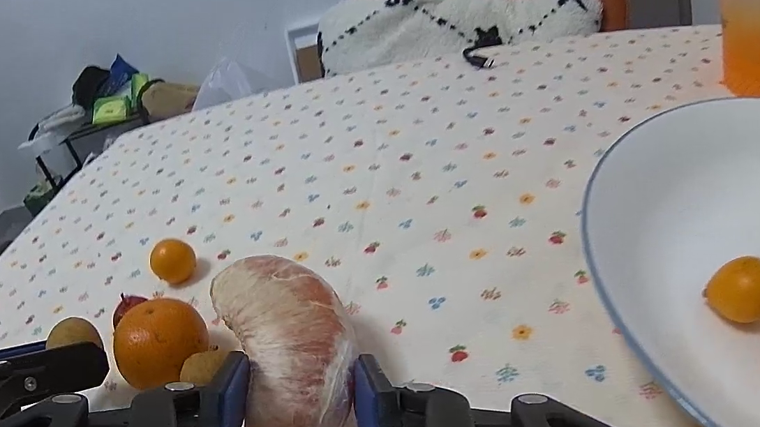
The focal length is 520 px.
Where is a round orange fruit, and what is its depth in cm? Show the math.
Pixel: (159, 333)
Edge pixels: (113, 355), (206, 327)
Size in the image = √((206 − 113)² + (355 − 327)²) = 97 px
Actual size ≈ 4.1 cm
Distance from the camera = focal length × actual size / size in the image = 520 × 4.1 / 97 = 22.0 cm
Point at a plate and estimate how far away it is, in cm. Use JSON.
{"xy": [710, 183], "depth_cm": 18.6}
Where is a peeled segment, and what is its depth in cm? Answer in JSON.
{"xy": [291, 324], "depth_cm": 14.5}
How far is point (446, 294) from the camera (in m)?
0.21
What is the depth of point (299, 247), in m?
0.28
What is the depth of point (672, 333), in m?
0.15
